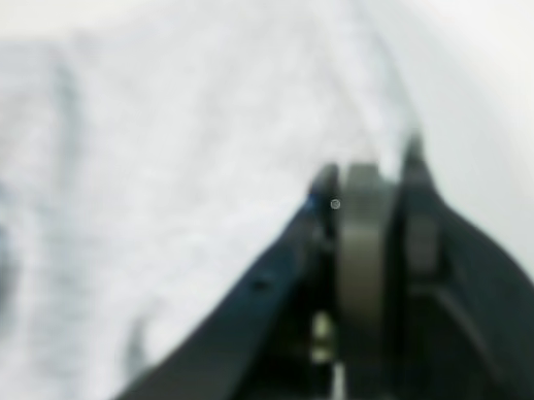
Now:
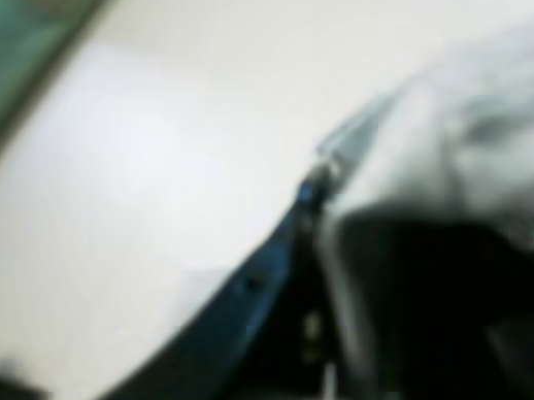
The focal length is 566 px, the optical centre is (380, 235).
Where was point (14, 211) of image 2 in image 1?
out of view
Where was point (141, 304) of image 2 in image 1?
out of view
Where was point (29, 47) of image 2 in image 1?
out of view
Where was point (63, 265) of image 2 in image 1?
out of view
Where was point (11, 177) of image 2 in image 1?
out of view
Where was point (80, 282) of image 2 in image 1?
out of view
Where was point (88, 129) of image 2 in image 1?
out of view
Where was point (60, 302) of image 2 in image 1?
out of view
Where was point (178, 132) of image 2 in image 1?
out of view
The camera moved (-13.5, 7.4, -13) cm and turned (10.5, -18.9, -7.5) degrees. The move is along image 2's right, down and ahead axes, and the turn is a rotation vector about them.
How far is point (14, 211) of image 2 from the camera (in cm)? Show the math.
Same point in image 1: out of view, so can't triangulate
Depth by eye ≈ 52.4 cm
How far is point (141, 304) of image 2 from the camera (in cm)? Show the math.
Same point in image 1: out of view, so can't triangulate
Depth by eye ≈ 39.3 cm
